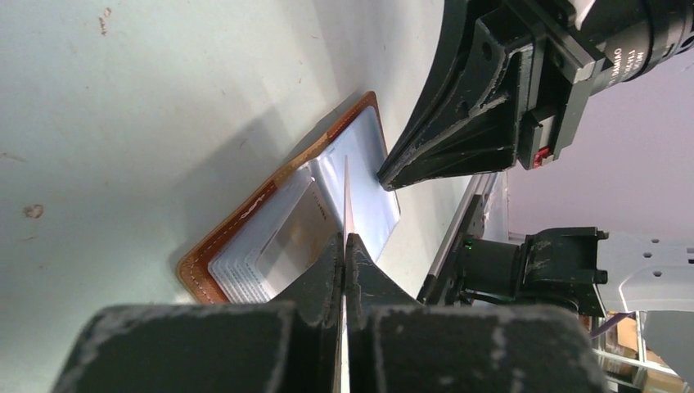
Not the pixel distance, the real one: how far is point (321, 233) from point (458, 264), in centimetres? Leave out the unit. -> 27.5
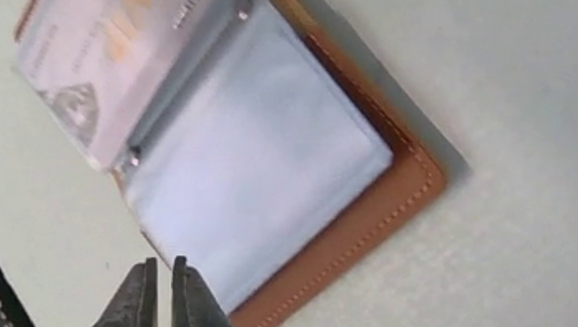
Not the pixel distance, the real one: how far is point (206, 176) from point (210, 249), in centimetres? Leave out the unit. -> 2.7
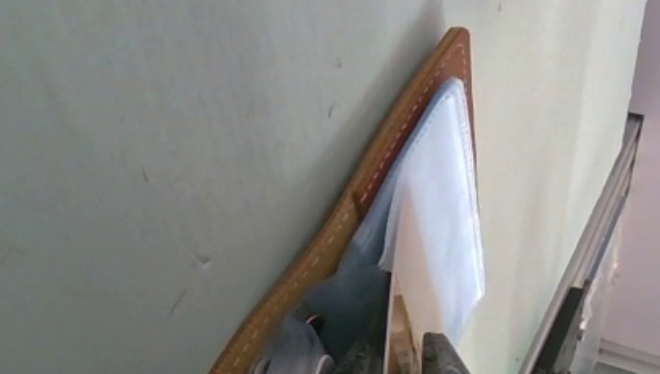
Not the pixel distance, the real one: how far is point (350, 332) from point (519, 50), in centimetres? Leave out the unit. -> 13.9
